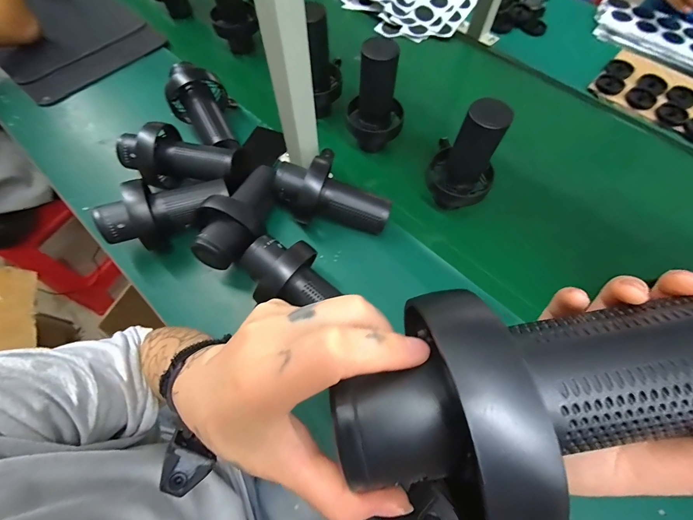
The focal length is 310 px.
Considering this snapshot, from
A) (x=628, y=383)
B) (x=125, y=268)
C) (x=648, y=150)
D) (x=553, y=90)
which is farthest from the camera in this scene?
(x=553, y=90)

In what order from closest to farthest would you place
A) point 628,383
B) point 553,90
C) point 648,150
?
point 628,383
point 648,150
point 553,90

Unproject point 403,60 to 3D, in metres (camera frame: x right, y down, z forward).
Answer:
(0.137, -0.480, 0.745)

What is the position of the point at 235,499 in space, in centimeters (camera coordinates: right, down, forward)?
(-12.1, 26.0, 33.6)

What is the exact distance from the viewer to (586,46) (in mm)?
676

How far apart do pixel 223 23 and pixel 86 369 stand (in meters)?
0.708

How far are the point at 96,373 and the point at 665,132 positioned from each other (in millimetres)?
917

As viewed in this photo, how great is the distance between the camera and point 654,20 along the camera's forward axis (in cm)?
67.3

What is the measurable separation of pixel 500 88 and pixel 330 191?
21.32 inches

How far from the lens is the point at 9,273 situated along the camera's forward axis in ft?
1.685

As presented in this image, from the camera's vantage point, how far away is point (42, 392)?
219 mm

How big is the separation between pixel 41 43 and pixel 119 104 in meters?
0.205

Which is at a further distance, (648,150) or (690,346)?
(648,150)

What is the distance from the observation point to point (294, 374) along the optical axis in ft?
0.371

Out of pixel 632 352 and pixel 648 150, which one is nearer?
pixel 632 352

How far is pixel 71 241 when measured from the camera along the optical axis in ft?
3.921

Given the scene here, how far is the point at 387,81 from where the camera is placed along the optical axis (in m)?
0.475

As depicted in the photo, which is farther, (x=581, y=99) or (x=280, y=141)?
(x=581, y=99)

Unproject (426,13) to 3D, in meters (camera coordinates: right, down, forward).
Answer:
(0.187, -0.578, 0.725)

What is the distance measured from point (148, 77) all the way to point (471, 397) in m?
0.866

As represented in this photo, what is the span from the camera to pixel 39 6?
72.0cm

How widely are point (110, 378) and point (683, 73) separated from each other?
3.446 ft

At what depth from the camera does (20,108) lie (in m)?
0.590
